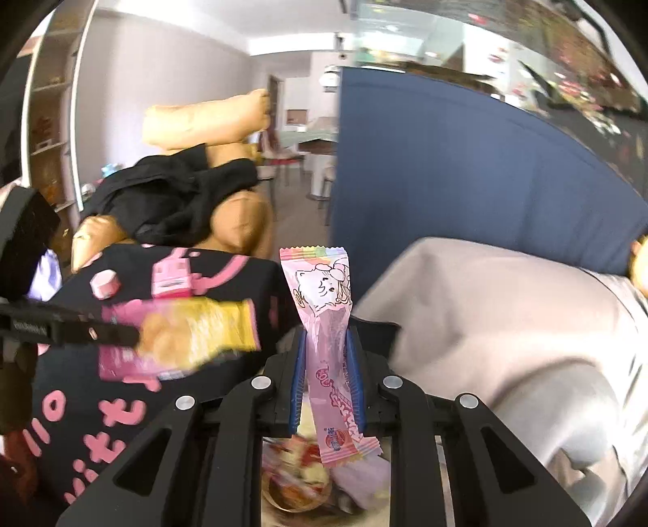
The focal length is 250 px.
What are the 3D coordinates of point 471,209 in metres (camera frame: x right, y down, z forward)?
(0.254, -0.109, 0.371)

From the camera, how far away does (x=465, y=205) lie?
37.0 cm

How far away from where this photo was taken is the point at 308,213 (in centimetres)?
248.0

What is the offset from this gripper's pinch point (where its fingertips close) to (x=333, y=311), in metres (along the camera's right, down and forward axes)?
(0.003, -0.018, -0.011)

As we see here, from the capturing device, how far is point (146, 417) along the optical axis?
0.222 metres

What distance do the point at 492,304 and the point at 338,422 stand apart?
209mm

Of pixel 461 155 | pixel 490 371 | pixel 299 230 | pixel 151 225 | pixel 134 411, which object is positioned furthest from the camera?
pixel 299 230

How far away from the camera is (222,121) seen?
90.5cm

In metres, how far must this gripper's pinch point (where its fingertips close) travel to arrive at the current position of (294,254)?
0.050

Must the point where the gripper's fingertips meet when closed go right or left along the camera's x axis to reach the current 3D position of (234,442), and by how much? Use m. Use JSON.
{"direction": "left", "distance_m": 0.025}

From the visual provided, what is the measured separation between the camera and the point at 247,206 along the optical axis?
621mm

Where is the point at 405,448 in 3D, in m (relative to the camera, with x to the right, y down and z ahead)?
(0.020, 0.044, 0.049)

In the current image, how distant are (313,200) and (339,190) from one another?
2.549 meters

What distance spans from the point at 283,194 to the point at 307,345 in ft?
10.185

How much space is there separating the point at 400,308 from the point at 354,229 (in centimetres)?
16.8

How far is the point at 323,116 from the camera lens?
8.636 feet

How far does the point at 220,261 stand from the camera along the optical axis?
555 millimetres

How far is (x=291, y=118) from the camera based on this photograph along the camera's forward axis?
4.889 metres

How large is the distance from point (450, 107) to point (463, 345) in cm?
34.6

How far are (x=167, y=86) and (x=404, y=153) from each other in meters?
3.086

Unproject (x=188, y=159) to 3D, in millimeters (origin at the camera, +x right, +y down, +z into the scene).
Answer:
(-560, -469, 851)

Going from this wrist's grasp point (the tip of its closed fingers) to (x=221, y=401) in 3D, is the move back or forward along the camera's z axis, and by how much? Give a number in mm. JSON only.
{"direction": "back", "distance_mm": 62}

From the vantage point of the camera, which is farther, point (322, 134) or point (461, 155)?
point (322, 134)

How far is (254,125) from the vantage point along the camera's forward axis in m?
0.968

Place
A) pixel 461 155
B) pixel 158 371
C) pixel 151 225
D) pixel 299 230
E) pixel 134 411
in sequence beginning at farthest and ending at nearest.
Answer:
1. pixel 299 230
2. pixel 151 225
3. pixel 461 155
4. pixel 158 371
5. pixel 134 411

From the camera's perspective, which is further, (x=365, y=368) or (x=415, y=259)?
(x=415, y=259)

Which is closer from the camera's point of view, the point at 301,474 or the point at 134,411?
the point at 301,474
